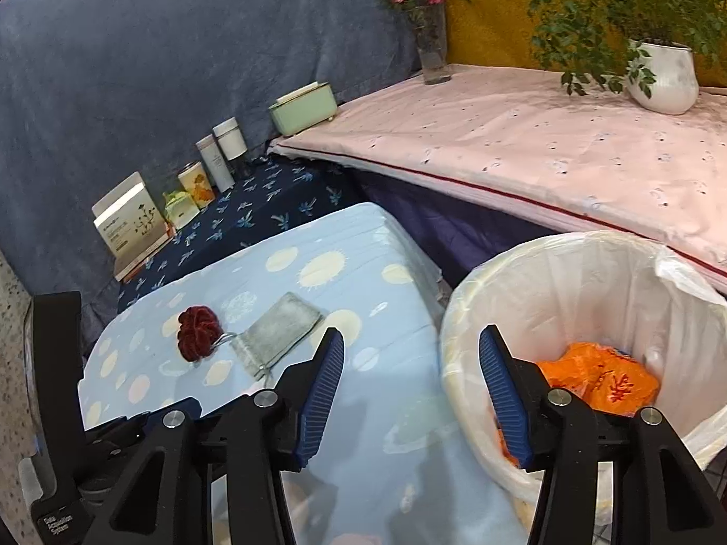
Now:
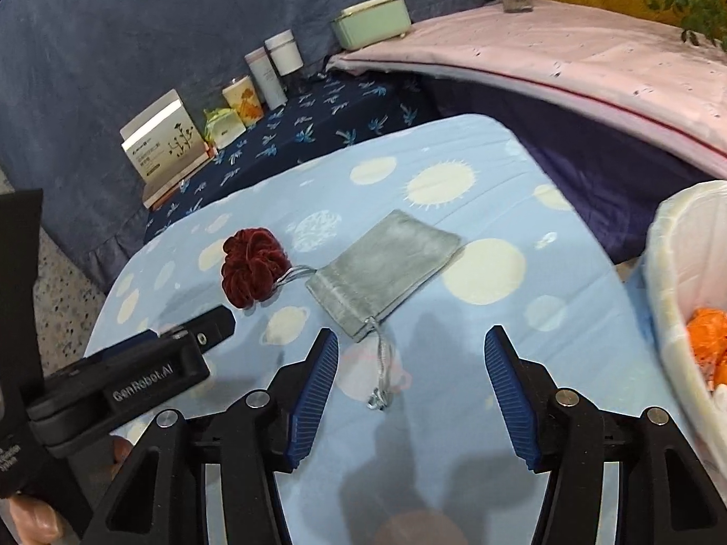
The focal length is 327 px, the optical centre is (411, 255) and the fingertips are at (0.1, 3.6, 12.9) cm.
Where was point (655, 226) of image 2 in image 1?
[457, 290]
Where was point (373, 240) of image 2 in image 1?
[272, 314]
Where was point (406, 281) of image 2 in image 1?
[285, 342]
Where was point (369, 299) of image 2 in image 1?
[263, 353]
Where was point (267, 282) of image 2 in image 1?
[206, 344]
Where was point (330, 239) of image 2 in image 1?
[248, 313]
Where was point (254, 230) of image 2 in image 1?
[198, 307]
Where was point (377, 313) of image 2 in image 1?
[266, 362]
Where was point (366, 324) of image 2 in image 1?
[260, 369]
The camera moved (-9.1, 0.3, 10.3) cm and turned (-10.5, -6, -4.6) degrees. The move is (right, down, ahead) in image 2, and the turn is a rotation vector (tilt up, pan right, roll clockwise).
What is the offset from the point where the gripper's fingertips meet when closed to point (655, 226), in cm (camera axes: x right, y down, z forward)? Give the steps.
Match in image 1: (457, 290)
Lens distortion: too large to triangulate
Depth by eye ≈ 16.8 cm
Right of the camera ≈ 15.9 cm
Down from the camera ≈ -1.9 cm
From the fingertips = (right, down, depth) − fingertips = (15.9, -1.9, 16.8) − (0.1, 3.6, 12.9) = (15.8, -5.5, 3.9) cm
Between the fingers? no
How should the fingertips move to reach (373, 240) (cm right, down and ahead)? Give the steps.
Match in image 1: (272, 314)
Lens distortion: too large to triangulate
Depth by eye ≈ 24.9 cm
Right of the camera = (x − centre x) × depth / focal length = (373 − 411) × 24.9 / 327 = -2.9 cm
Down from the camera = (y − centre y) × depth / focal length = (240 − 255) × 24.9 / 327 = -1.1 cm
From the fingertips = (right, down, depth) − fingertips = (-2.9, -1.1, 24.9) − (0.1, 3.6, 12.9) = (-3.0, -4.7, 12.0) cm
Between the fingers? no
